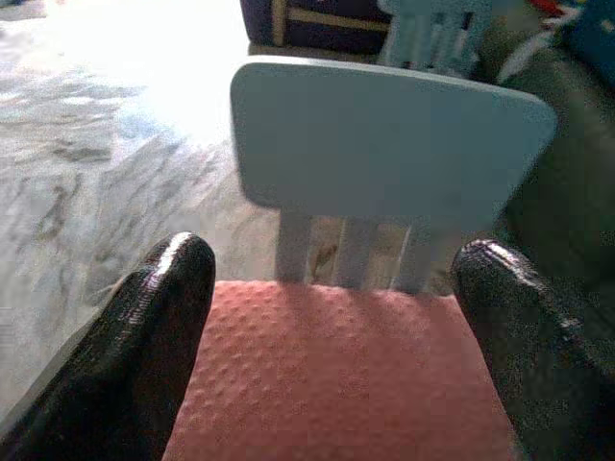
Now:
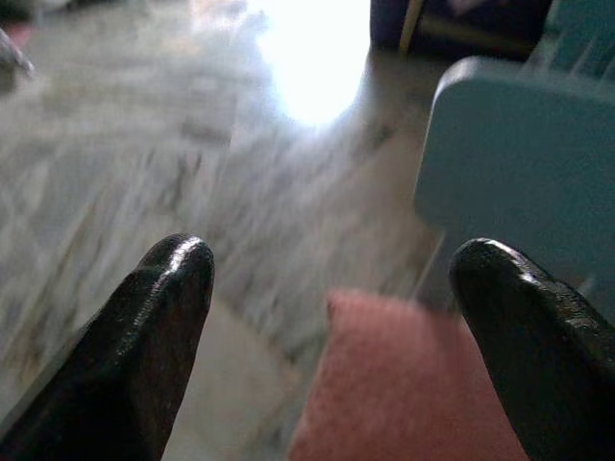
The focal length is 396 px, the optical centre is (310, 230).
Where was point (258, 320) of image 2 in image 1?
hidden
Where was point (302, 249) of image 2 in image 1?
hidden
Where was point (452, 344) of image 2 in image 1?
[305, 307]
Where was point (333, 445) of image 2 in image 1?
[201, 421]
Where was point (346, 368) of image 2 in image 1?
[210, 350]
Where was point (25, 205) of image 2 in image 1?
out of view
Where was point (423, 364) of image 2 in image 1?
[278, 330]
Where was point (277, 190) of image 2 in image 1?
[165, 198]
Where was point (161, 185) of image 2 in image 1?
[39, 214]
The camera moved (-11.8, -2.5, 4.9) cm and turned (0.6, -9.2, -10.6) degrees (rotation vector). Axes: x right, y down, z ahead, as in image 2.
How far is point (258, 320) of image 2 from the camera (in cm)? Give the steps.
Same point in image 1: hidden, so can't triangulate
Depth by eye ≈ 90.2 cm
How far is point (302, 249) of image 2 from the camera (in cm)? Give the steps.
Same point in image 1: hidden, so can't triangulate
Depth by eye ≈ 104.3 cm
